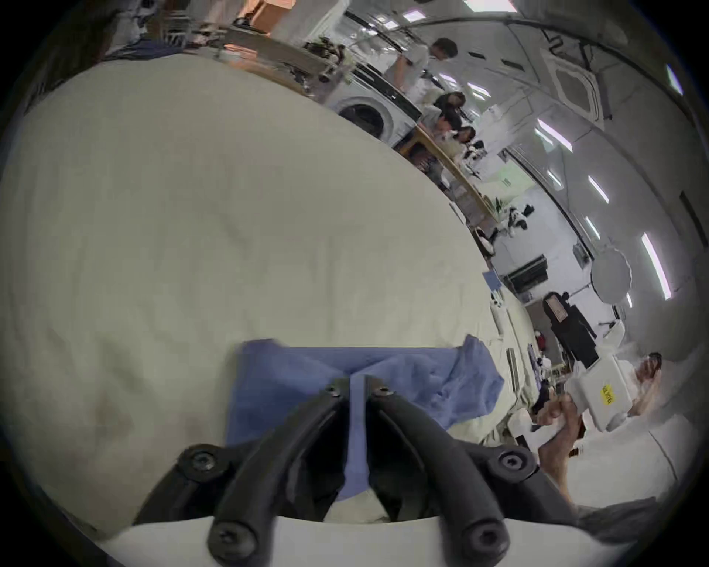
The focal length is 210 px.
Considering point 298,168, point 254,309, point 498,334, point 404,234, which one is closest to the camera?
point 254,309

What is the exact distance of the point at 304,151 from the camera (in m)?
0.344

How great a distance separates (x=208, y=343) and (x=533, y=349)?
2810 mm

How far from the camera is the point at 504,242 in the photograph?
4.082 meters

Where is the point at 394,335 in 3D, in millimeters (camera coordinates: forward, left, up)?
(263, -51, -66)

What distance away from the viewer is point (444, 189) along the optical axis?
13.189 ft

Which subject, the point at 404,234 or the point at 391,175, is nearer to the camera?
the point at 404,234

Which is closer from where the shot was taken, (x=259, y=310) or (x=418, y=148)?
(x=259, y=310)

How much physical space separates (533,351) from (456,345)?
2.352 m

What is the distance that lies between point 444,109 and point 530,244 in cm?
378.8

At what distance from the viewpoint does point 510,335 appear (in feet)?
2.349

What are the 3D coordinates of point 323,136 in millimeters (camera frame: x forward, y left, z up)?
(444, 79, 372)

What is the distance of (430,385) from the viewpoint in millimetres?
213

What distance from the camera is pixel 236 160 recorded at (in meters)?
0.224

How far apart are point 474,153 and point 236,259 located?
4.775m

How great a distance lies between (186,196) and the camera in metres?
0.159

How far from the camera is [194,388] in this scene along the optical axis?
10.6cm

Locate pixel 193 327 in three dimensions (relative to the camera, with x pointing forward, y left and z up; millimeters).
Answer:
(125, 120, -33)

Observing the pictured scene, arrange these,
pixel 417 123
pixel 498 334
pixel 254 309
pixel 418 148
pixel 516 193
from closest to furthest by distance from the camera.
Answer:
pixel 254 309 < pixel 498 334 < pixel 417 123 < pixel 418 148 < pixel 516 193

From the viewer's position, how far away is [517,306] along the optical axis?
197.9cm

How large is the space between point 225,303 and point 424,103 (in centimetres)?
250.7

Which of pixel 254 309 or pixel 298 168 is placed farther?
pixel 298 168

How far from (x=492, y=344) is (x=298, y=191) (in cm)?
61.1
